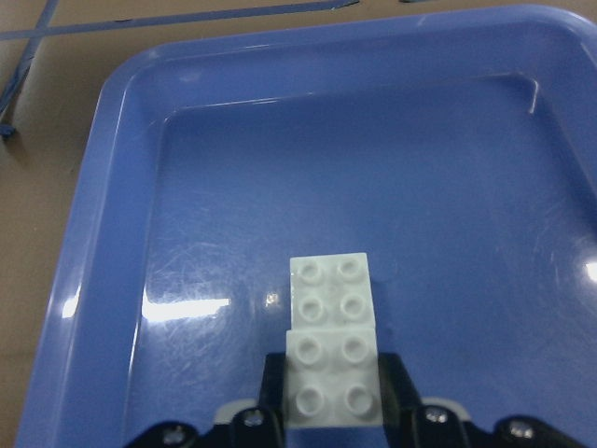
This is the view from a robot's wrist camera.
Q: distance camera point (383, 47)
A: Approximately 240 mm.
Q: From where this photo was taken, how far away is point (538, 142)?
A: Approximately 225 mm.
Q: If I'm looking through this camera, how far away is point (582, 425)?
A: Approximately 157 mm.
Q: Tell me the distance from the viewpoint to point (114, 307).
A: Approximately 188 mm.
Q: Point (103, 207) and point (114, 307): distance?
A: Approximately 45 mm.
